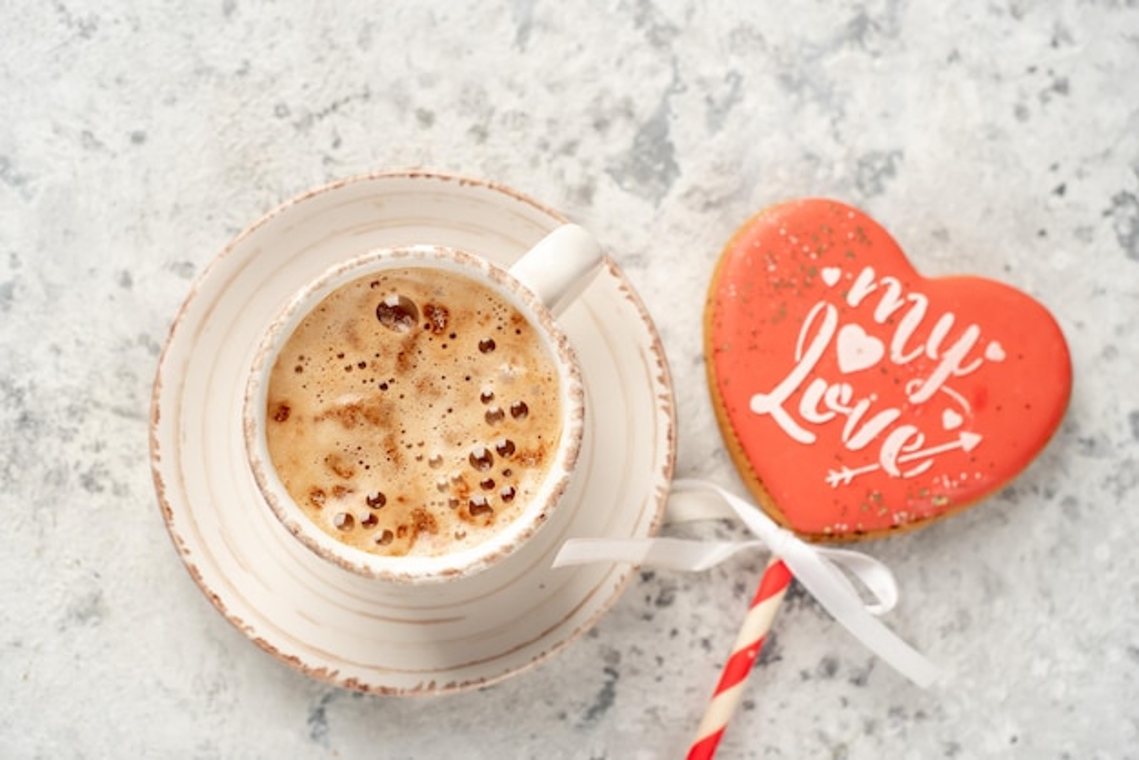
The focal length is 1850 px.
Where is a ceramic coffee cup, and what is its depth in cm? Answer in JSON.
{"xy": [423, 408], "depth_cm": 48.8}
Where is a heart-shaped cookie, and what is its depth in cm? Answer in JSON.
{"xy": [872, 377], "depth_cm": 55.0}
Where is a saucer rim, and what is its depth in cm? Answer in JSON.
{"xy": [190, 508], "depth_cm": 50.8}
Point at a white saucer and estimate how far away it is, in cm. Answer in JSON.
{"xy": [341, 599], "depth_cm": 51.5}
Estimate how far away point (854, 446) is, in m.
0.550
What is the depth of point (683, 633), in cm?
56.8
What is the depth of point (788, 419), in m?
0.550
